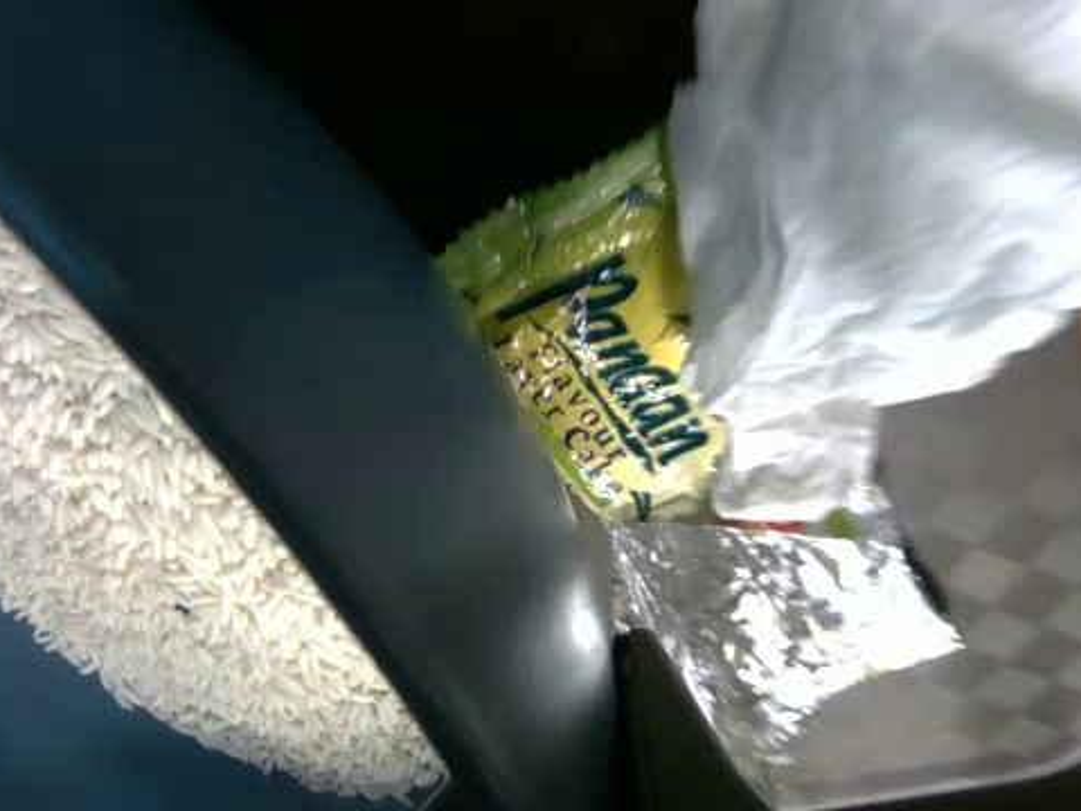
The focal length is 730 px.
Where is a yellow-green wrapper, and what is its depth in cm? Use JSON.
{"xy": [568, 269], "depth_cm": 12.1}
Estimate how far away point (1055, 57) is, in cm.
8.5
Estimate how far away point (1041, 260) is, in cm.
9.4
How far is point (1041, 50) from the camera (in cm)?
8.5
